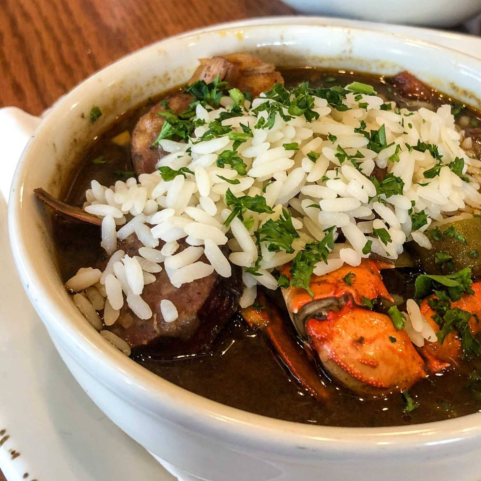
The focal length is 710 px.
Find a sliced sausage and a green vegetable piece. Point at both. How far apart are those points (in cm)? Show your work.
Sliced sausage: at (188, 302), depth ≈ 16.3 cm
Green vegetable piece: at (458, 249), depth ≈ 18.3 cm
Difference in the image plane ≈ 6.7 cm
Depth difference = 18.3 − 16.3 = 2.0 cm
Total distance = √(difference in the image plane² + depth difference²) = √(6.7² + 2.0²) = 7.0 cm
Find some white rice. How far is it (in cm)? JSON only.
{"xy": [285, 191], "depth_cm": 16.9}
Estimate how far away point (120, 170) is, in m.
0.20
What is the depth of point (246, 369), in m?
0.17
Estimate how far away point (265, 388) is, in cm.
16.2
